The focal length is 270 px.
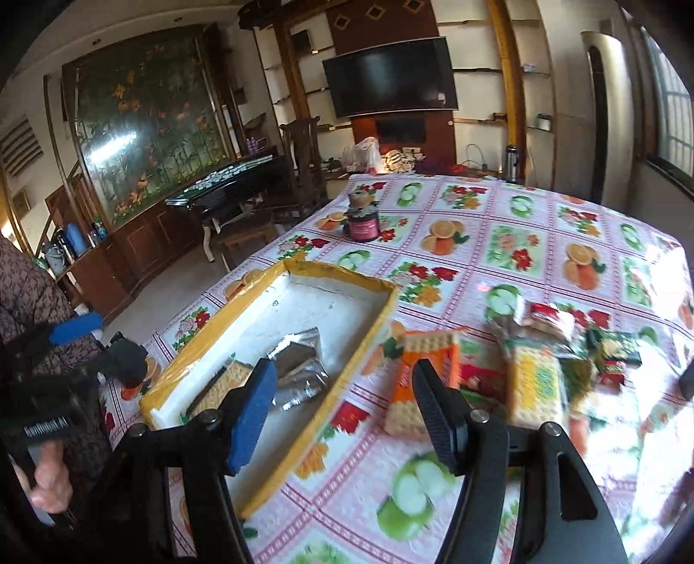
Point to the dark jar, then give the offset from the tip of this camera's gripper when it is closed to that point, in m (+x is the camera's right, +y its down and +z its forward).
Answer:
(361, 226), offset (0.030, -0.153, 0.327)

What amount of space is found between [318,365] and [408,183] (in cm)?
47.5

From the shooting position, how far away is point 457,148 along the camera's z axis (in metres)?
1.956

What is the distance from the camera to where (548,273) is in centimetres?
30.2

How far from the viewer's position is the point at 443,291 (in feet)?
1.110

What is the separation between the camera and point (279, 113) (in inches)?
98.71

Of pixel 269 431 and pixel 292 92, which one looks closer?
pixel 269 431

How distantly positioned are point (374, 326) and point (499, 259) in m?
0.240

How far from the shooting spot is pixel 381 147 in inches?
92.56

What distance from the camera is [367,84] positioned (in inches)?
73.90

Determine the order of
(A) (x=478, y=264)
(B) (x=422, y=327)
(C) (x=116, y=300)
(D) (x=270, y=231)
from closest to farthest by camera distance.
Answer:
(B) (x=422, y=327)
(A) (x=478, y=264)
(D) (x=270, y=231)
(C) (x=116, y=300)

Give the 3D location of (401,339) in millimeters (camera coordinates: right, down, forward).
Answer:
(65, 52, 293)

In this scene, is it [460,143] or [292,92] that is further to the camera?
[292,92]

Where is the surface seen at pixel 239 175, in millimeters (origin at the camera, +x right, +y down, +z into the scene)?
(-704, -801, 1588)

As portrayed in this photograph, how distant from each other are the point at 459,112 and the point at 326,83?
136.3 centimetres

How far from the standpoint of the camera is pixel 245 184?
1.632 meters

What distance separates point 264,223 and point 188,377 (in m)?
1.313

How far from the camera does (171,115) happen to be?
2.020 meters
